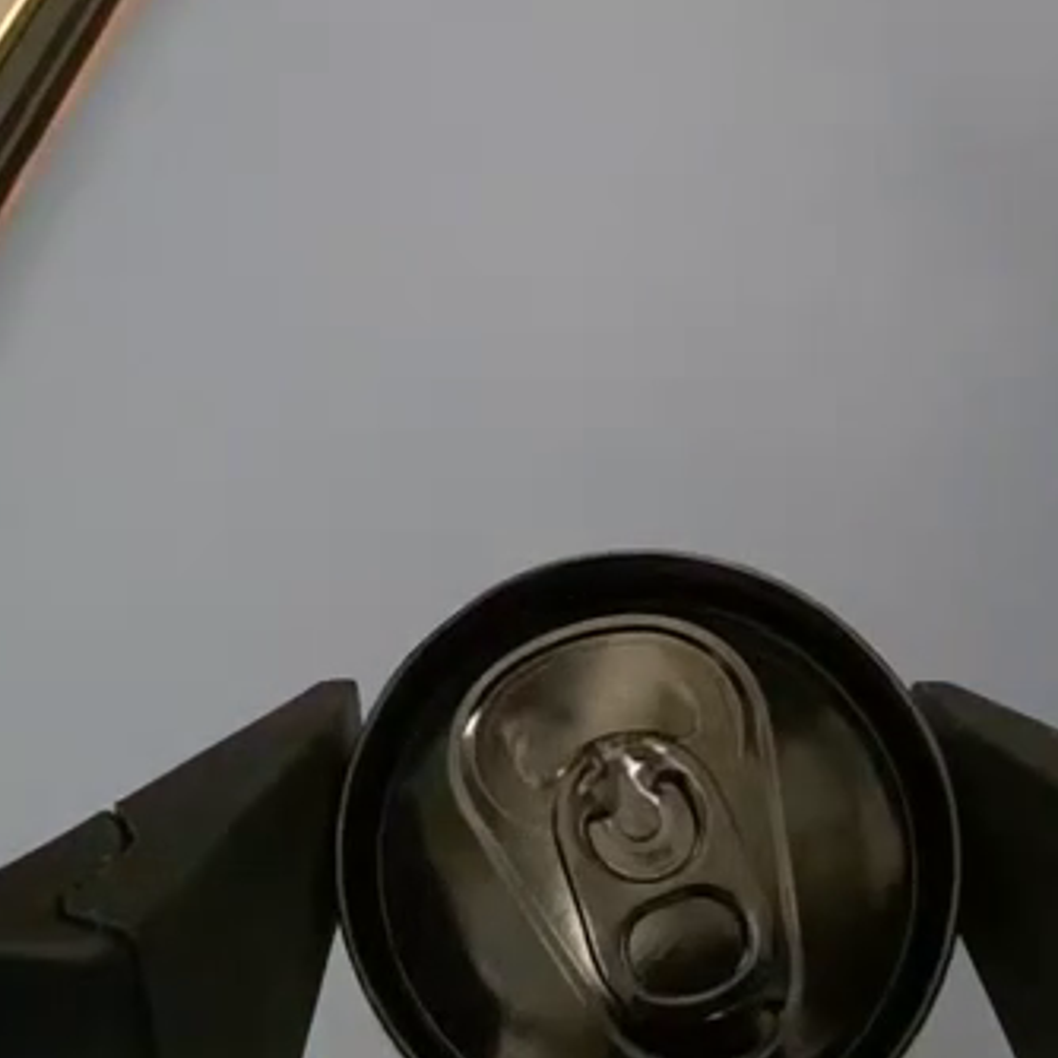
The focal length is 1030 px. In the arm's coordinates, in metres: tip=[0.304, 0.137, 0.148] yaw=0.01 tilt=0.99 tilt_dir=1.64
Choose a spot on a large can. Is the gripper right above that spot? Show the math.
Large can: at (647, 841)
Where the gripper would land: (637, 732)
Gap right in the picture ≈ 0.001 m
Gap up in the picture ≈ -0.014 m
Picture right, in the arm's axes = (cos(yaw), sin(yaw)) = (cos(0.01), sin(0.01)) = (1.000, 0.010)
Picture up, in the arm's axes = (-sin(yaw), cos(yaw)) = (-0.010, 1.000)
Move = gap right * picture right + gap up * picture up = 0.001 * (1.000, 0.010) + (-0.014) * (-0.010, 1.000) = (0.001, -0.014) m
Goal = tip + move = (0.304, 0.137) + (0.001, -0.014) = (0.305, 0.123) m
Length of the move = sqrt(0.001^2 + (-0.014)^2) = 0.014 m
Lined up (within 0.02 m)? 0.014 < 0.02, so yes
